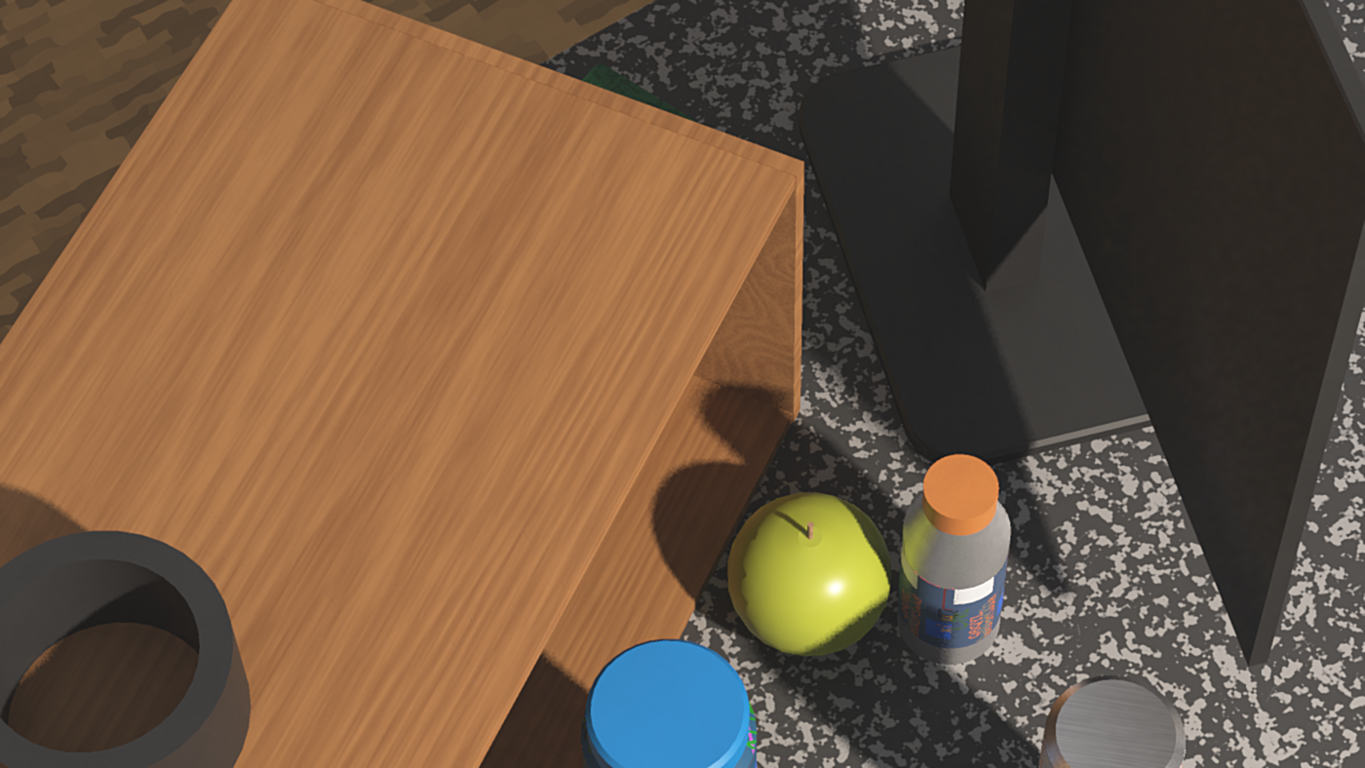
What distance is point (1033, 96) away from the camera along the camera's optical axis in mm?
1413

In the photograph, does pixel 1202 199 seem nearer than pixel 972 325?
Yes

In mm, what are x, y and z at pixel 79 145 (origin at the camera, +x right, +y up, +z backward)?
(-424, 168, -2399)

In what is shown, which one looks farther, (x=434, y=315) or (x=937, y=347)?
(x=937, y=347)

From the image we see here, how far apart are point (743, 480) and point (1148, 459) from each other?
0.584ft

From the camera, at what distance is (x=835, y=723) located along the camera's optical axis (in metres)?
1.430

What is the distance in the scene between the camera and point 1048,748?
127.8 centimetres

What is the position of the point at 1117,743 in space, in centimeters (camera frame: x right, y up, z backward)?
(16.3, -13.4, -127.5)

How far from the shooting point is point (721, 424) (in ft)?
4.922

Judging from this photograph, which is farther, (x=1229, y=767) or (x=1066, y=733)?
(x=1229, y=767)

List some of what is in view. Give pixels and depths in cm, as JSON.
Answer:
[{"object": "monitor", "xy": [1170, 228], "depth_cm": 130.6}]

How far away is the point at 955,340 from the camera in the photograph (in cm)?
151.8

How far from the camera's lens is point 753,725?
1284 mm

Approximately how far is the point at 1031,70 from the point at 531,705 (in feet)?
1.101

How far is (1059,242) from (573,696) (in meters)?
0.313

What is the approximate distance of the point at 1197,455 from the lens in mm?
1344

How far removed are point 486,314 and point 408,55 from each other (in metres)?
0.131

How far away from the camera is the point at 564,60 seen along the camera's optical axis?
1.618 m
